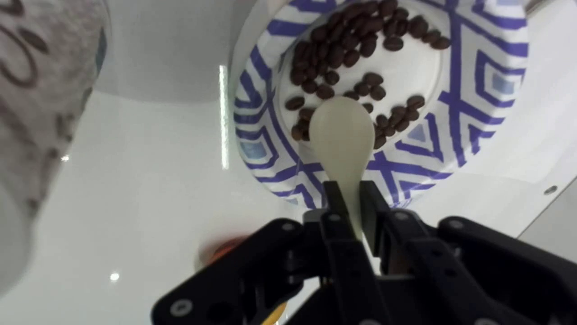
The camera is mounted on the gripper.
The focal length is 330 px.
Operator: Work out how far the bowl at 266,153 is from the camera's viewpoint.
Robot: roughly 19.0 cm
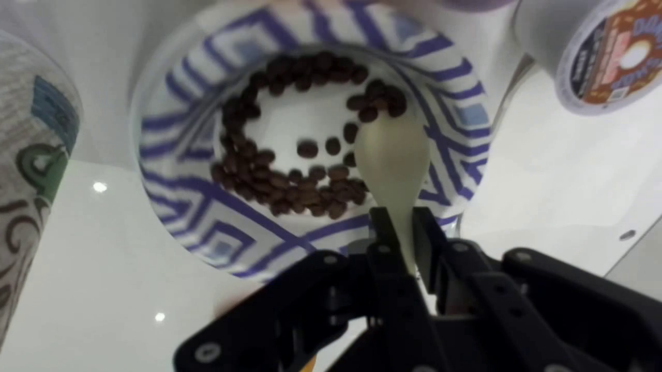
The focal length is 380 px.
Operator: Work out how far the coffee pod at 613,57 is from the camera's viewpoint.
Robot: roughly 14.4 cm
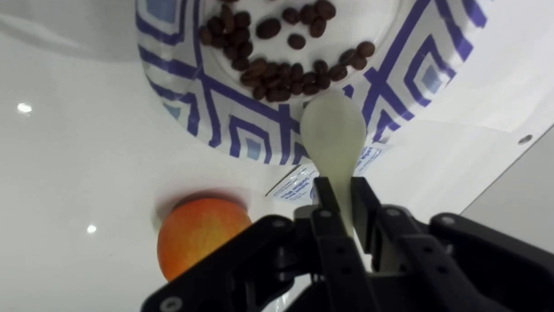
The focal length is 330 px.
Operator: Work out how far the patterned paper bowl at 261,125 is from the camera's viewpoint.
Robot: roughly 19.2 cm
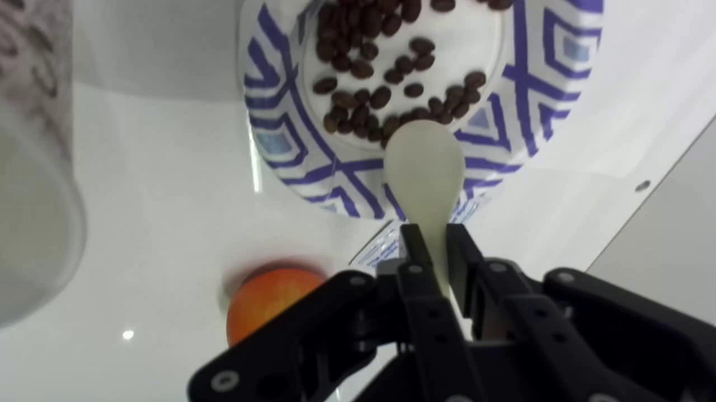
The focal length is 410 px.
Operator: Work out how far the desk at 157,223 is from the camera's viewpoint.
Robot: roughly 23.5 cm
